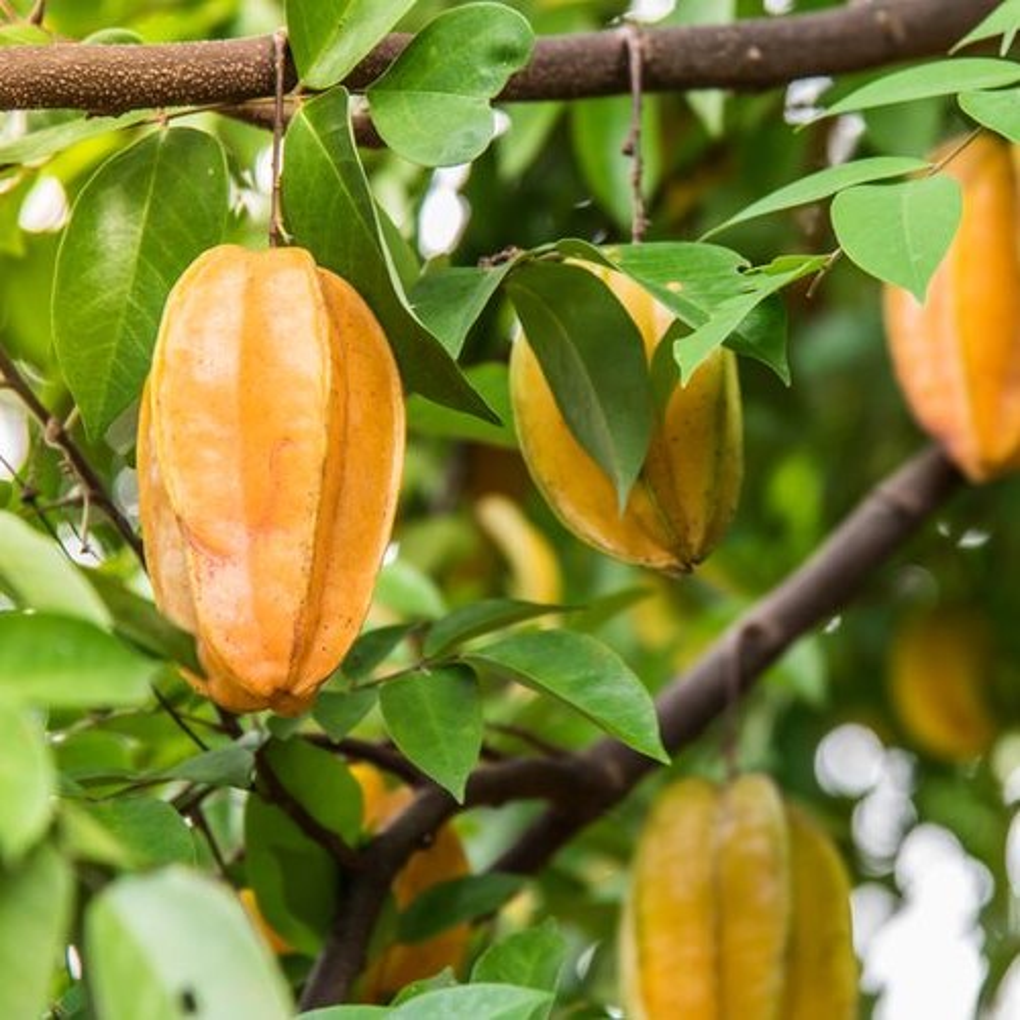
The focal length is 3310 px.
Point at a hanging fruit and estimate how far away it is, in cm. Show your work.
Position in the image: (266, 470)
Endpoints: (266, 706), (274, 249)
Span in pixels = √((274 - 266)² + (706 - 249)²) = 457 px
Real span ≈ 10.0 cm
Depth = focal length · real span / span in pixels = 3310 · 10.0 / 457 = 72.4 cm
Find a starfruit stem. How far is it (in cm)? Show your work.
Position in the image: (635, 129)
Endpoints: (631, 21), (637, 243)
Span in pixels = √((637 - 631)² + (243 - 21)²) = 222 px
Real span ≈ 6.1 cm
Depth = focal length · real span / span in pixels = 3310 · 6.1 / 222 = 91.0 cm
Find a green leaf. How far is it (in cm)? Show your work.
Position in the image: (362, 243)
Endpoints: (296, 117), (488, 419)
Span in pixels = √((488 - 296)² + (419 - 117)²) = 358 px
Real span ≈ 8.3 cm
Depth = focal length · real span / span in pixels = 3310 · 8.3 / 358 = 76.7 cm
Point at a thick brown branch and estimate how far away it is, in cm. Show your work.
Position in the image: (676, 719)
Endpoints: (302, 1000), (957, 480)
Span in pixels = √((957 - 302)² + (1000 - 480)²) = 836 px
Real span ≈ 27.1 cm
Depth = focal length · real span / span in pixels = 3310 · 27.1 / 836 = 107.3 cm
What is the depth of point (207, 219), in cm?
80.5
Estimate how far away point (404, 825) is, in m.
0.918
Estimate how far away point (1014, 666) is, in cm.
144.1
